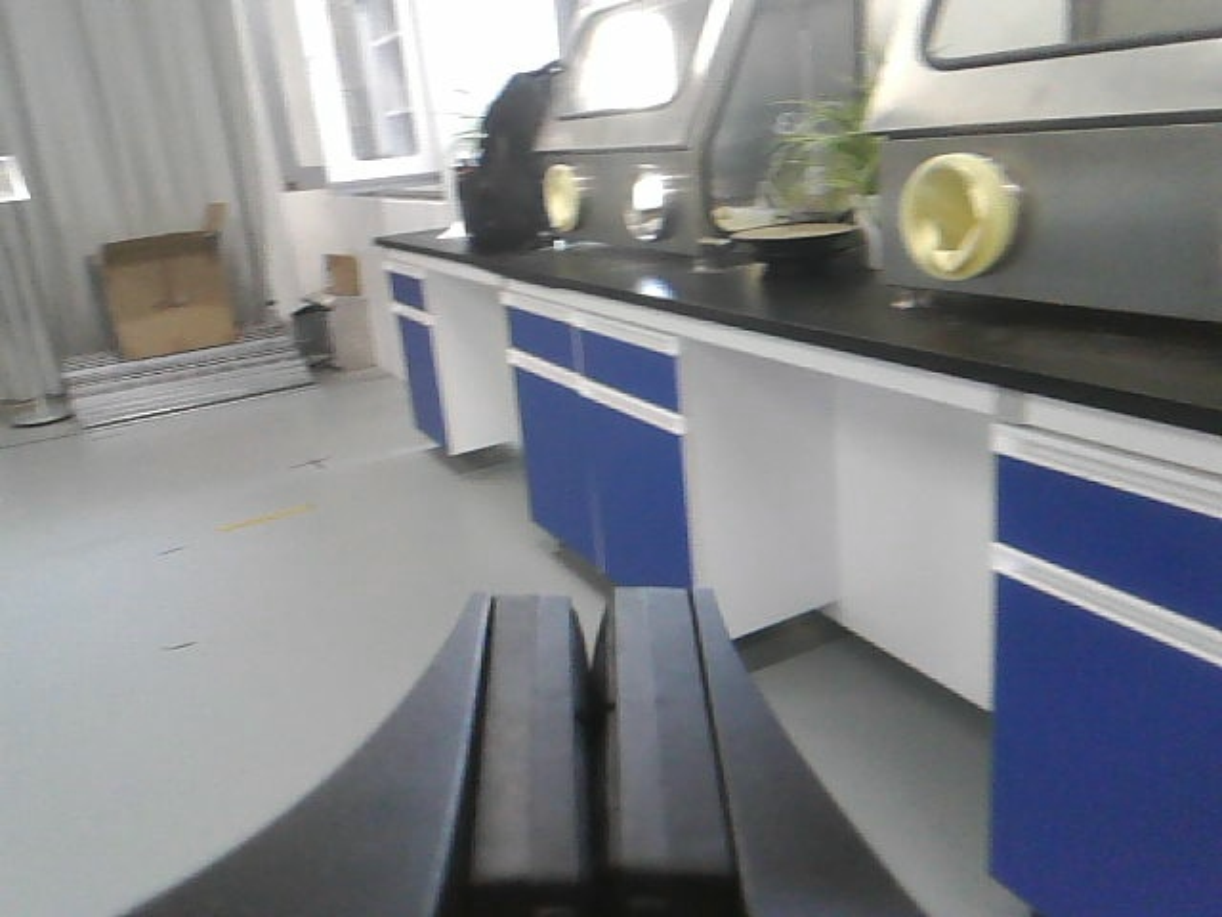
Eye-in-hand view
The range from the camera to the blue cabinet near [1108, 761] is 99.7 centimetres.
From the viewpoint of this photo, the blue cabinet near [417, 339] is 308.0 centimetres away.
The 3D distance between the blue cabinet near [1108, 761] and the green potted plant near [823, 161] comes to 116.2 centimetres.
